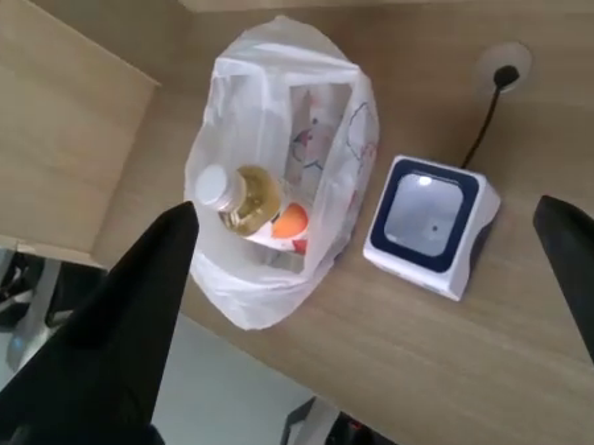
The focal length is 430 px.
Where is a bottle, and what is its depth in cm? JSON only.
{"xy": [254, 200], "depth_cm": 39.4}
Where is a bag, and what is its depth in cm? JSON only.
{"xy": [292, 119], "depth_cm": 55.2}
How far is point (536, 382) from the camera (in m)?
0.361
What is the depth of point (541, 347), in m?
0.366
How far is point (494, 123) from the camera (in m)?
0.440
